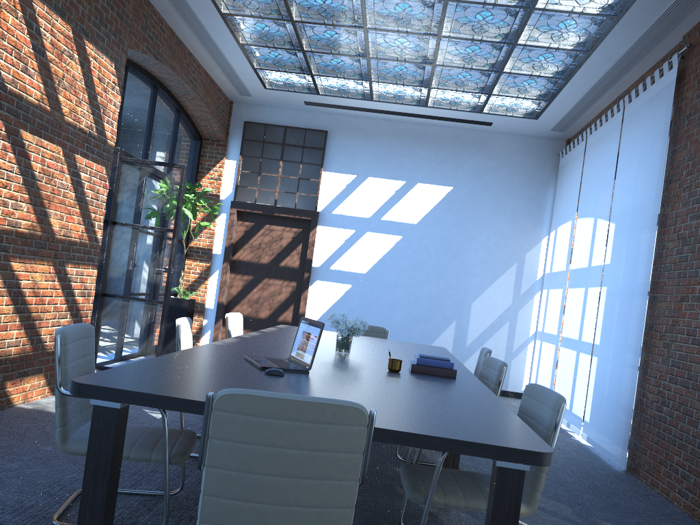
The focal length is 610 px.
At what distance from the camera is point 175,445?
9.89 ft

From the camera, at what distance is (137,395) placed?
2215mm

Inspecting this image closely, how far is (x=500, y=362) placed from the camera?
4.35 metres

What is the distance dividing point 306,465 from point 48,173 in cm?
403

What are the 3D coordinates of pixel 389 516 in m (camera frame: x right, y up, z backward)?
(0.23, -1.35, -3.55)

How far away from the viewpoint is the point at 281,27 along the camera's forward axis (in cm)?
658

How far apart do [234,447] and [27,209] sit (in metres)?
3.65

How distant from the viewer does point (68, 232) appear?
5.32 meters

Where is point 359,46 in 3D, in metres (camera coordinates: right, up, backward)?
(0.11, 2.70, -6.81)

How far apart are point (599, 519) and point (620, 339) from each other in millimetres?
2332

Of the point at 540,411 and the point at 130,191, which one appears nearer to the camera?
the point at 540,411

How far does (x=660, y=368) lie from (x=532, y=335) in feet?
13.5

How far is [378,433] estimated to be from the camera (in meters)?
2.15

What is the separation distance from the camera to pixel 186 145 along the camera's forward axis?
9132 mm

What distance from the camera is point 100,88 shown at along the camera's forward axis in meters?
5.52

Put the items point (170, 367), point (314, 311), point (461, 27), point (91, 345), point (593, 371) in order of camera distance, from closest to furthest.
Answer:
point (170, 367) < point (91, 345) < point (461, 27) < point (593, 371) < point (314, 311)

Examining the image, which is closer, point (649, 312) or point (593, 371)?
point (649, 312)

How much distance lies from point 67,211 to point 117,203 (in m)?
1.78

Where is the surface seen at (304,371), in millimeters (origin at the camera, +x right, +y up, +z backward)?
(-242, -452, -3229)

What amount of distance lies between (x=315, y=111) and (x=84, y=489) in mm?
8008

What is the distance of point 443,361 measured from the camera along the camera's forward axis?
390 centimetres

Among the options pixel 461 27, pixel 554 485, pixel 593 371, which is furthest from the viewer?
pixel 593 371

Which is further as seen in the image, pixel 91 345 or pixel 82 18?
pixel 82 18
